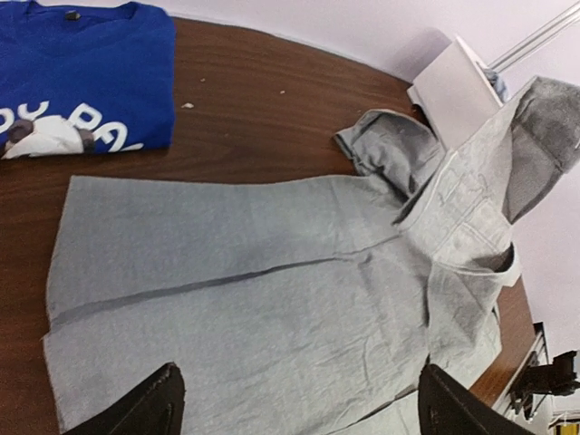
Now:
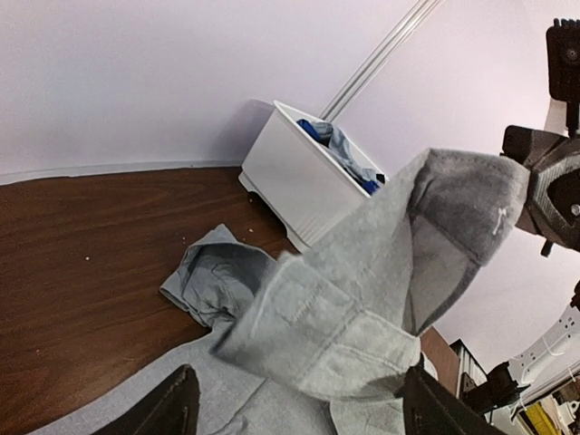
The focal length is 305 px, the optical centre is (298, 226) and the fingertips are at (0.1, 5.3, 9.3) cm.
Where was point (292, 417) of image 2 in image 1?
[403, 275]
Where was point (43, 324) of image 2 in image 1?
[235, 120]
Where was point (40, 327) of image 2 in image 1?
[233, 120]
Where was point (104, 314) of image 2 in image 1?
[287, 132]
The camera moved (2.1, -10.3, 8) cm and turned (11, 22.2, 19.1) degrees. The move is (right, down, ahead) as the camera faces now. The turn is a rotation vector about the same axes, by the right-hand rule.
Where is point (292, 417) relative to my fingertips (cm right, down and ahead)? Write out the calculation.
Same point in image 1: (403, 275)
Lens distortion: too large to triangulate
Depth: about 30.2 cm
Right of the camera: about -0.7 cm
Down from the camera: about 21.7 cm
Offset = (right, down, depth) - fingertips = (-0.7, 21.7, 30.2) - (0.1, 5.3, 9.3) = (-0.8, 16.4, 20.9) cm
Between the fingers? no
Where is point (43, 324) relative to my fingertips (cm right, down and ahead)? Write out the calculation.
Same point in image 1: (235, 120)
Lens distortion: too large to triangulate
Depth: about 20.5 cm
Right of the camera: about -23.7 cm
Down from the camera: about 9.1 cm
Offset = (right, down, depth) - fingertips = (-23.7, 9.1, 20.5) - (0.1, 5.3, 9.3) = (-23.8, 3.8, 11.2) cm
Between the fingers? no
